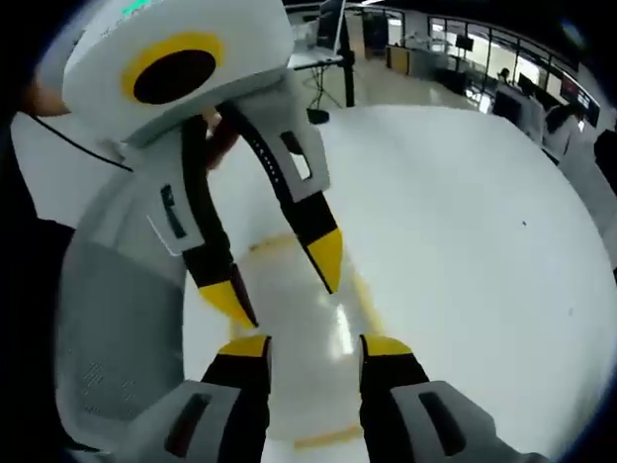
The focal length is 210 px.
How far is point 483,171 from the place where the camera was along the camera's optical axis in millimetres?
325

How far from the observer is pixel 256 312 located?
230 millimetres

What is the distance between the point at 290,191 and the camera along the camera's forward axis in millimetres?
98

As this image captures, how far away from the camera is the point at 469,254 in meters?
0.230

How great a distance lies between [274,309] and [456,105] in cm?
413.1

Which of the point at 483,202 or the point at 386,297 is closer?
the point at 386,297

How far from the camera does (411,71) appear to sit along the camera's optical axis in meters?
3.244

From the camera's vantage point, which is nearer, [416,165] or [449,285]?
[449,285]

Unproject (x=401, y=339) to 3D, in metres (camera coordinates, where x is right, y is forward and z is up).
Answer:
(0.100, 0.188, -0.116)

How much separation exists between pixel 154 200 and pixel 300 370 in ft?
0.665

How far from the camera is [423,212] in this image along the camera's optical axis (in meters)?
0.282

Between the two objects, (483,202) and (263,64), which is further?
(483,202)

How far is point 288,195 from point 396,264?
0.634 ft

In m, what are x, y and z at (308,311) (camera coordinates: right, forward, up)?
(0.000, 0.224, -0.089)

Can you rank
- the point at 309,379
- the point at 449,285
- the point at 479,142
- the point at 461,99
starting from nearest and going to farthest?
the point at 309,379
the point at 449,285
the point at 479,142
the point at 461,99

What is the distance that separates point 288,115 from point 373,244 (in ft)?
0.698

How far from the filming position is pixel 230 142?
0.383 feet

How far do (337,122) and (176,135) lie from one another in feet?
1.587

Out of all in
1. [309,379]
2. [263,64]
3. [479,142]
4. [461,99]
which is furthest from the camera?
[461,99]

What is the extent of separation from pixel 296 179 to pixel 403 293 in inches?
7.63

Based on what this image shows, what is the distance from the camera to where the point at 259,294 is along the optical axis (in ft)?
0.797

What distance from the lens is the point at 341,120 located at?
483 millimetres

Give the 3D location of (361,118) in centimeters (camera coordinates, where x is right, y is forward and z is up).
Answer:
(13.7, 48.2, 29.9)
